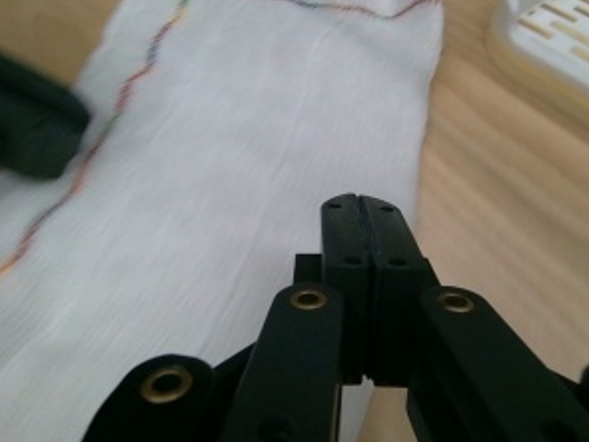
Which is nearer to us in this shot, point (262, 121) or point (466, 269)? The closer one is point (466, 269).
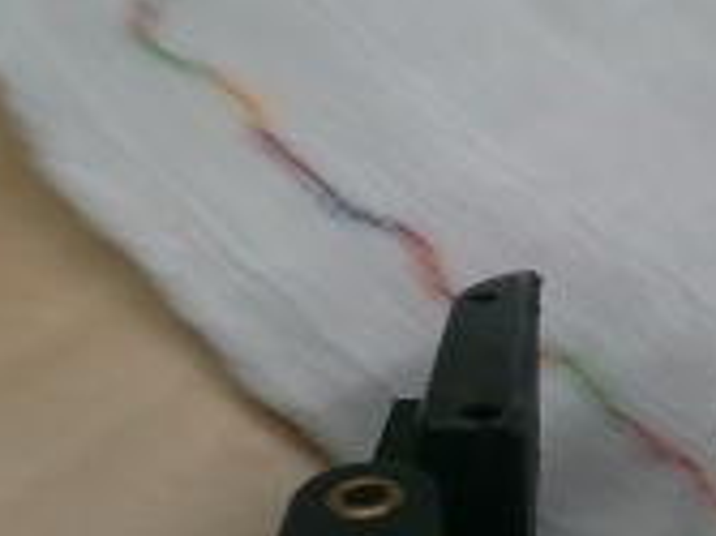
Which is nearer to us in this shot, point (130, 413) or point (589, 117)? The closer one is point (130, 413).
